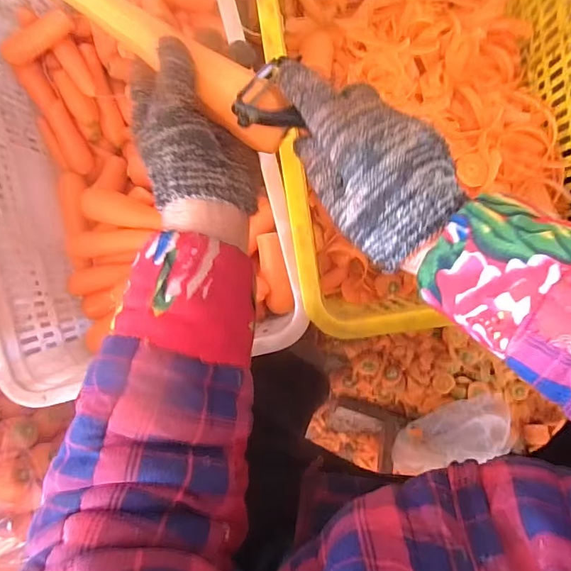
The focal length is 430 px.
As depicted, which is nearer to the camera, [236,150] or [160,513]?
[160,513]

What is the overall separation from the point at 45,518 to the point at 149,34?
297 millimetres

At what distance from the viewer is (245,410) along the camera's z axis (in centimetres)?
28.0

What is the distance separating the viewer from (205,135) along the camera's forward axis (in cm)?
25.9

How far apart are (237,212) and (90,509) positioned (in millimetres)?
187

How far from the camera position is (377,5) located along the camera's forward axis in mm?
642

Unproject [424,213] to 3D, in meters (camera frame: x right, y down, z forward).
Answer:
(0.079, -0.041, 0.248)

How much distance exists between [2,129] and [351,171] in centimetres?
55.5

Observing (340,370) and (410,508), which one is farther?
(340,370)

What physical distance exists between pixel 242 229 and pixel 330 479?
18.9 cm

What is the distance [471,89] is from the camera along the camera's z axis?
579mm

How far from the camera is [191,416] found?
24.8cm

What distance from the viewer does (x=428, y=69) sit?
1.888 ft

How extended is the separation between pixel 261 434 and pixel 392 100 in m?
0.44

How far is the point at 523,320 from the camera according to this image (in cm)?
22.6

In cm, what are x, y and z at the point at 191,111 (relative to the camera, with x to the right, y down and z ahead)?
(-5.8, -10.7, 26.5)

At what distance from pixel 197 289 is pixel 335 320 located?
0.720 feet

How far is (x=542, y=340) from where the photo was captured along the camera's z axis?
0.729ft

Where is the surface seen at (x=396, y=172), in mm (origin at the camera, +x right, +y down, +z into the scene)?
(62, -63, 242)

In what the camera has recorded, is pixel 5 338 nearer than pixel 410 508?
No

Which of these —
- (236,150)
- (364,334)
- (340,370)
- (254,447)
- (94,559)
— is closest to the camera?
(94,559)

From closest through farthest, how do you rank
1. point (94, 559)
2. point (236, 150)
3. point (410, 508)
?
1. point (94, 559)
2. point (410, 508)
3. point (236, 150)

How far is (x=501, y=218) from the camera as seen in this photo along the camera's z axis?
234 mm
